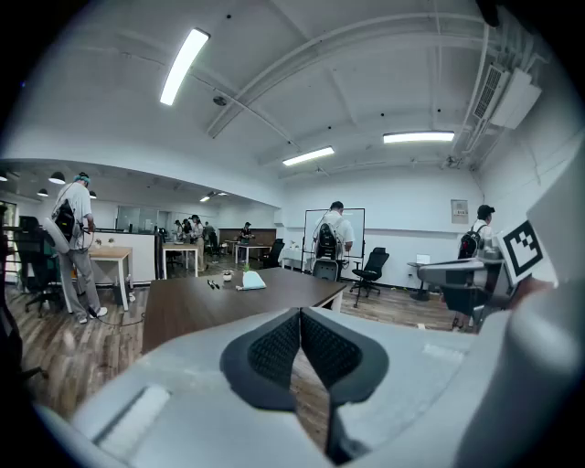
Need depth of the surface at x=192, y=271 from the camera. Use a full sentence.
The surface at x=192, y=271 lies at roughly 10.0 feet from the camera.
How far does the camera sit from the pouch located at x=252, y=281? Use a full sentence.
From where the picture was taken, the pouch located at x=252, y=281 is about 2.9 feet away.
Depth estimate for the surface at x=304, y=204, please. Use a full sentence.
Relative to the camera, the surface at x=304, y=204 sits at a depth of 13.7 feet.
